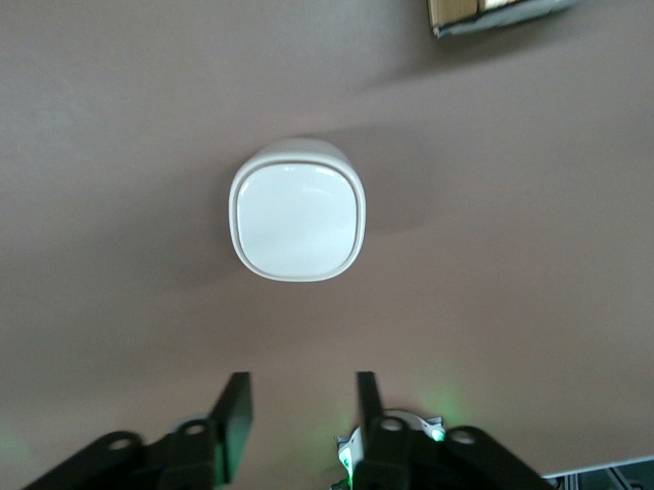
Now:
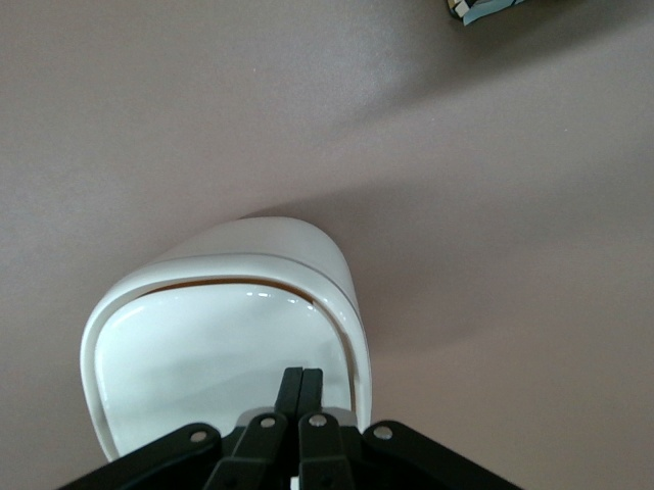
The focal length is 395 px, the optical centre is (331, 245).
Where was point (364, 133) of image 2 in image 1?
[371, 94]
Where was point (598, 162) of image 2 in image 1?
[504, 129]
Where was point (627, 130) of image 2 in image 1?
[522, 111]
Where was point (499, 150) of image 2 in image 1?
[448, 114]
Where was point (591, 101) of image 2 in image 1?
[504, 91]
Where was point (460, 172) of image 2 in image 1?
[424, 124]
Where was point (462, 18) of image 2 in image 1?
[436, 35]
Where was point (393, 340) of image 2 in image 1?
[372, 224]
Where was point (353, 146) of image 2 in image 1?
[363, 101]
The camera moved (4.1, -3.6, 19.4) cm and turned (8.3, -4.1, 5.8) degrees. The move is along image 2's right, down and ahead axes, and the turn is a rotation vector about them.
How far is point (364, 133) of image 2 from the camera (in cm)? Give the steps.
In image 1: (371, 94)
Lens distortion: small
Without the rotation = (371, 94) rotated by (-8.3, 4.1, -5.8) degrees = (385, 151)
Parallax in x = 385 − 364 = 21 px
Pixels from centre = 385 − 331 = 54 px
Depth = (focal length × move right − pixels from centre × move ahead) / parallax = (395 × 4.1 − 54 × 19.4) / 21 = (1619.5 − 1047.6) / 21 = 571.9 / 21 = 27.2 cm
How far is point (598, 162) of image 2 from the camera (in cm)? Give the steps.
In image 1: (504, 129)
Lens distortion: small
Without the rotation = (504, 129) rotated by (-8.3, 4.1, -5.8) degrees = (522, 168)
Parallax in x = 522 − 598 = -76 px
Pixels from centre = 522 − 331 = 191 px
Depth = (focal length × move right − pixels from centre × move ahead) / parallax = (395 × 4.1 − 191 × 19.4) / (-76) = (1619.5 − 3705.4) / (-76) = -2085.9 / (-76) = 27.4 cm
